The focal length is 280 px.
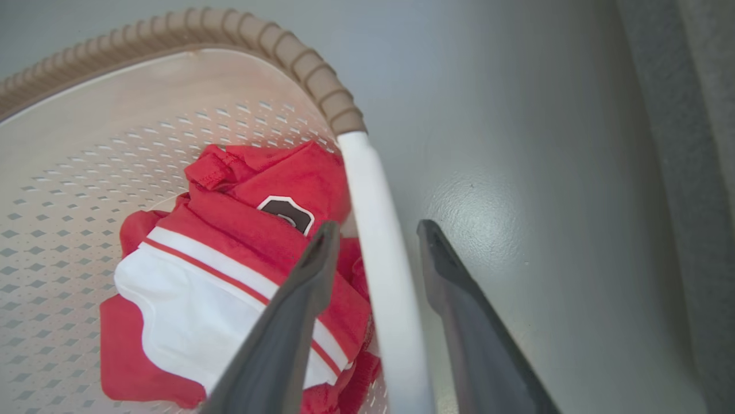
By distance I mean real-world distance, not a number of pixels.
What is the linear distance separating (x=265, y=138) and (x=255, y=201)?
44 mm

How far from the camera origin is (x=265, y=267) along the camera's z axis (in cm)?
16.4

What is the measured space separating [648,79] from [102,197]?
1.299ft

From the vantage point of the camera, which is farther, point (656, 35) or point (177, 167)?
point (177, 167)

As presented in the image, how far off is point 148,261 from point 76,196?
100mm

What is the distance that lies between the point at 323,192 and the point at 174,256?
100 millimetres

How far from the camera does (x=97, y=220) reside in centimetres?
21.7

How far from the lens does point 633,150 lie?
190 millimetres

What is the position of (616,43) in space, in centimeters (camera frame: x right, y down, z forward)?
(19.1, -12.3, 20.2)

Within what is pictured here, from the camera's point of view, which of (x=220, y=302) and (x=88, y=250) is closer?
(x=220, y=302)

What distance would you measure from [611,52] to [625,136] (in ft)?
0.222

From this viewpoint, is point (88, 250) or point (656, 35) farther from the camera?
point (88, 250)

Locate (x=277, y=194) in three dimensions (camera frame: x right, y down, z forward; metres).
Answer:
(-0.061, -0.008, 0.193)

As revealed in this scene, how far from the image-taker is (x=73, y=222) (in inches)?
8.12

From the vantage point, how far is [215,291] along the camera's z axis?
168 millimetres

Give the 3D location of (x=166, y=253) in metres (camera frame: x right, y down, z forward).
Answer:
(-0.123, 0.030, 0.170)

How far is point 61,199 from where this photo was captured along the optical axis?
0.646ft

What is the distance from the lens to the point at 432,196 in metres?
0.200

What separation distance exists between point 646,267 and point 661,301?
0.073ft

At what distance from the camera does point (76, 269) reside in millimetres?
209

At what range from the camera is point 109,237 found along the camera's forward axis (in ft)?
0.738
